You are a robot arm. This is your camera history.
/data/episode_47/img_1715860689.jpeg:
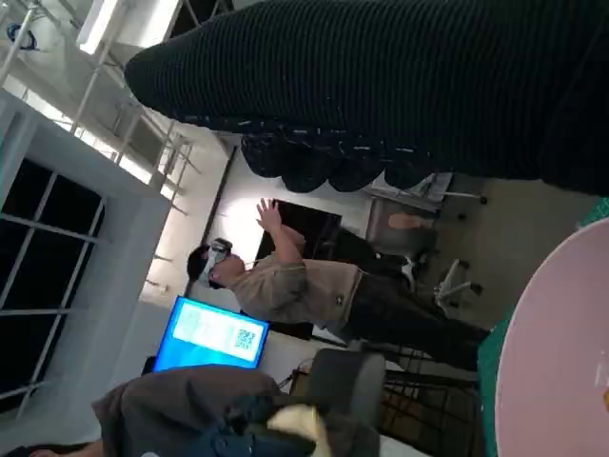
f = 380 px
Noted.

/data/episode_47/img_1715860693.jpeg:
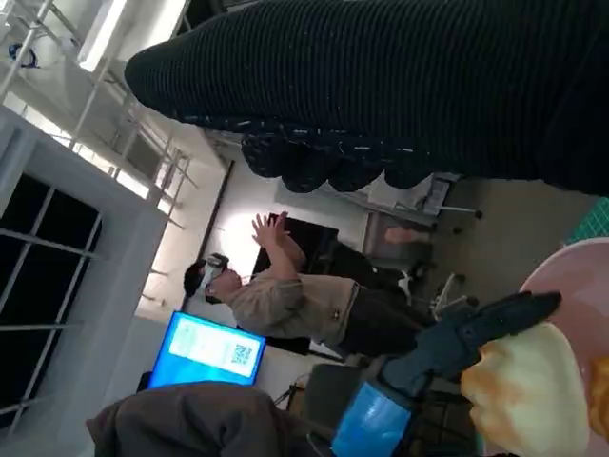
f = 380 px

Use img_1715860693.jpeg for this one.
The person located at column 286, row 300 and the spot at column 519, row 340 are 3.6 feet apart.
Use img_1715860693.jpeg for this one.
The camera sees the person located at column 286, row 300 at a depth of 4.3 feet.
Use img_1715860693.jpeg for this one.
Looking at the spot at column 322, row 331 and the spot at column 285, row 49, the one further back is the spot at column 322, row 331.
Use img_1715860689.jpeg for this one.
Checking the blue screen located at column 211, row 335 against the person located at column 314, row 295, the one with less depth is the person.
